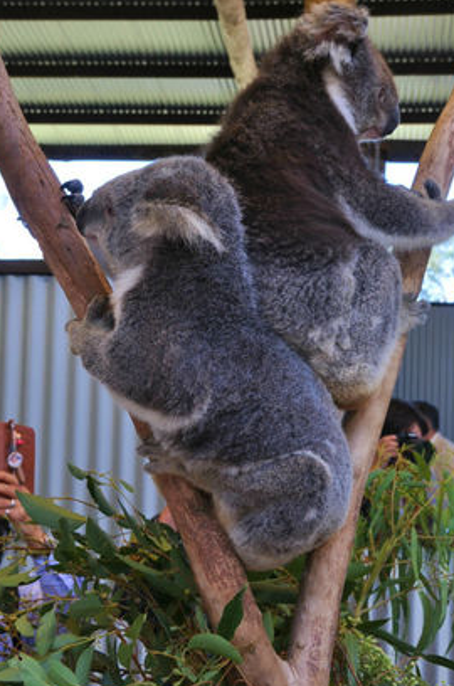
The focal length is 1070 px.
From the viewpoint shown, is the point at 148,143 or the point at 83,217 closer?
the point at 83,217

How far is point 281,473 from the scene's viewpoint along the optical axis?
157 centimetres

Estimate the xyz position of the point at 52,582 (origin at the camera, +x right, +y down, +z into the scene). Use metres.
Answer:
(-0.40, 0.54, 2.47)

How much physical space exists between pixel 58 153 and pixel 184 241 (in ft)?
21.2

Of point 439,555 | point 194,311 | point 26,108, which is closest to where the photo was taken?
point 194,311

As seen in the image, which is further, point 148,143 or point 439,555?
point 148,143

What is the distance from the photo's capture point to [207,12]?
19.9ft

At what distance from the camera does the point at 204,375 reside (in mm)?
1573

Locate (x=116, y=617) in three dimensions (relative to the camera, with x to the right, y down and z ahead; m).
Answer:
(-0.17, 0.43, 1.69)

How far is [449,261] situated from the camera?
7996 mm

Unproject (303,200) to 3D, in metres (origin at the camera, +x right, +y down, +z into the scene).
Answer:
(0.13, -0.25, 1.83)

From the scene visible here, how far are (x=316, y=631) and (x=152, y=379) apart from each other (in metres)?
0.44

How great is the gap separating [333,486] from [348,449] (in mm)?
140

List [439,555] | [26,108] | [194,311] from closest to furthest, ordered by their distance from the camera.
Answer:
[194,311] → [439,555] → [26,108]

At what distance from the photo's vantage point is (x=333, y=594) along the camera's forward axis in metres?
1.60

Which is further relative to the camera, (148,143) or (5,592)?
(148,143)

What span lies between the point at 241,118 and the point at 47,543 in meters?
0.84

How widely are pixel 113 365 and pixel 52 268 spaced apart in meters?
0.20

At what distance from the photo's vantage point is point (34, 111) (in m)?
7.41

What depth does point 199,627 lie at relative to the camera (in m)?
1.59

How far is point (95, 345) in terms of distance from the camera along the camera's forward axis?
163 cm

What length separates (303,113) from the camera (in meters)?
1.99

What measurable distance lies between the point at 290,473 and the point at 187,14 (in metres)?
4.97
